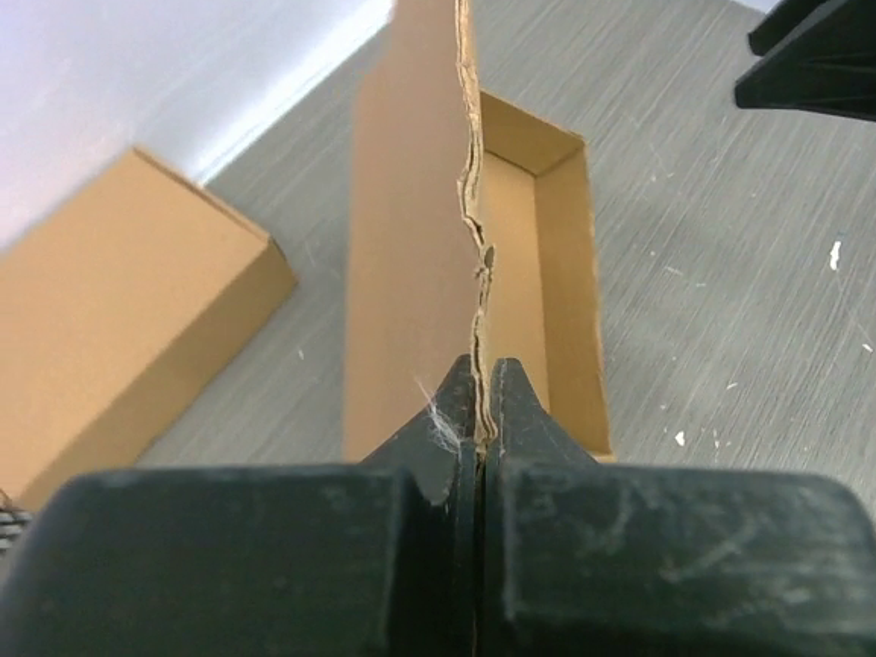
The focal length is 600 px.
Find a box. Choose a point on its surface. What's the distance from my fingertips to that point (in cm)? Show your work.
Where the fingertips would meet: pixel (477, 363), depth ≈ 14.9 cm
Box: pixel (132, 293), depth ≈ 47.0 cm
Ahead = object depth - fingertip depth = 47.0 - 14.9 = 32.1 cm
Right of the fingertips ≈ -27.9 cm
Down from the fingertips ≈ -1.8 cm
Total distance = √(ahead² + right² + down²) = √(32.1² + (-27.9)² + (-1.8)²) = 42.6 cm
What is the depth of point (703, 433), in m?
0.470
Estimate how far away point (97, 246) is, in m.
0.492
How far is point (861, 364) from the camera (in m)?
0.493
